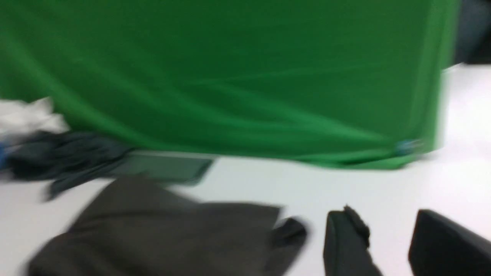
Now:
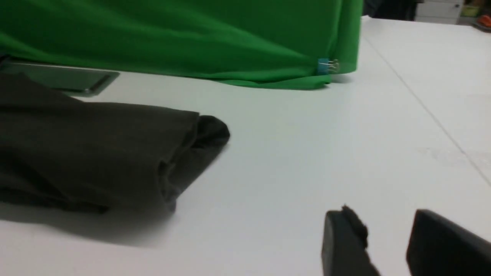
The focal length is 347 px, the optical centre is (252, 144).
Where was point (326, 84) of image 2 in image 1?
[408, 163]
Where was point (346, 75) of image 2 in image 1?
[429, 153]
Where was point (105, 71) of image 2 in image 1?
[205, 157]
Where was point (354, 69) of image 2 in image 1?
[437, 148]
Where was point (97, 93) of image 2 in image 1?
[201, 182]
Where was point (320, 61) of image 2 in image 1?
[399, 143]
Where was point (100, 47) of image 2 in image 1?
[201, 137]
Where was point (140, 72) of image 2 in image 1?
[233, 156]
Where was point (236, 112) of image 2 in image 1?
[321, 201]
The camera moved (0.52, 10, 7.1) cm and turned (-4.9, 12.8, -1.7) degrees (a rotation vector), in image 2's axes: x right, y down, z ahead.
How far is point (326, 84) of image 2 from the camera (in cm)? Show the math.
In image 1: (408, 163)
Lens distortion: small
With the camera's turn undone = (408, 163) rotated by (4.9, -12.8, 1.7) degrees = (322, 136)
Parallax in y = 136 - 84 = 52 px
Pixels from centre = 136 - 144 = -8 px
Depth = (focal length * move down - pixels from centre * move ahead) / parallax = (347 * 10 - (-8) * 7.1) / 52 = (3470 - (-56.8)) / 52 = 3526.8 / 52 = 67.8 cm
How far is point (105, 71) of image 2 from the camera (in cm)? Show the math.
In image 1: (205, 157)
Lens distortion: small
With the camera's turn undone = (205, 157) rotated by (4.9, -12.8, 1.7) degrees = (122, 124)
Parallax in y = 124 - 71 = 53 px
Pixels from centre = 124 - 144 = -20 px
Depth = (focal length * move down - pixels from centre * move ahead) / parallax = (347 * 10 - (-20) * 7.1) / 53 = (3470 - (-142)) / 53 = 3612 / 53 = 68.2 cm
